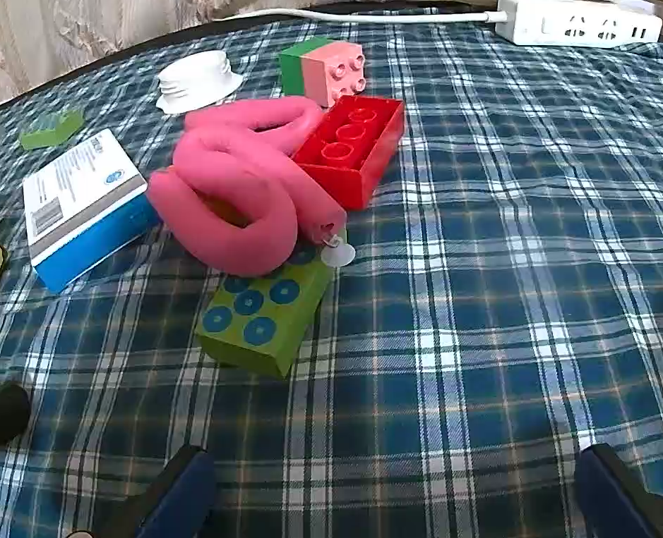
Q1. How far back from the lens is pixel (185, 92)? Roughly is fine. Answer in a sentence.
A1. The range from the camera to pixel (185, 92) is 27 cm.

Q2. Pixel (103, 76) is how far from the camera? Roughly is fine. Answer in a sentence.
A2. Seen from the camera, pixel (103, 76) lies at a depth of 38 cm.

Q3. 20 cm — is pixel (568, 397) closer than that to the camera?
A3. Yes

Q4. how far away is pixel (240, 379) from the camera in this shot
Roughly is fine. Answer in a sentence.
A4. The distance from the camera to pixel (240, 379) is 13 cm.

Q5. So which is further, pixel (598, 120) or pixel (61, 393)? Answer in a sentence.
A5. Out of pixel (598, 120) and pixel (61, 393), the one further from the camera is pixel (598, 120).

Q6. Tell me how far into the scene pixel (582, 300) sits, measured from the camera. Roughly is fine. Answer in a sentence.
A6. Measured from the camera, pixel (582, 300) is 13 cm away.

